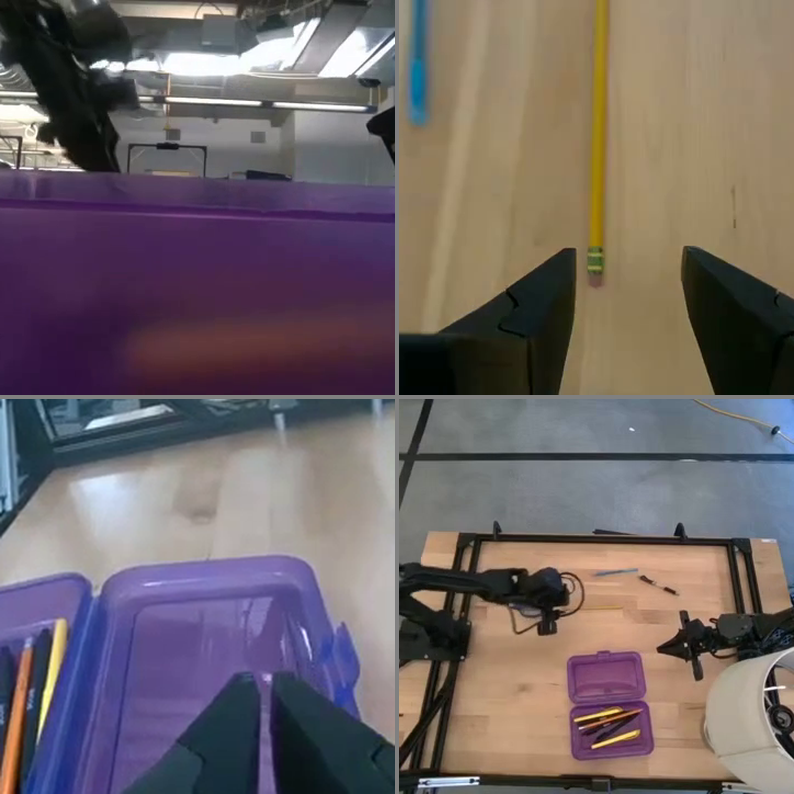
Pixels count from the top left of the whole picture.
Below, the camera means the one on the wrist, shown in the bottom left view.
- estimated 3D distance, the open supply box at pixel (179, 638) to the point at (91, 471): 0.353 m
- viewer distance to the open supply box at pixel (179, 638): 0.338 m
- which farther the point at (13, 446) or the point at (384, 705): The point at (13, 446)
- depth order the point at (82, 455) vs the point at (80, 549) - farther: The point at (82, 455)
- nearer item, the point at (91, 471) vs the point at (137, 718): The point at (137, 718)
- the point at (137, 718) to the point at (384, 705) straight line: 0.128 m
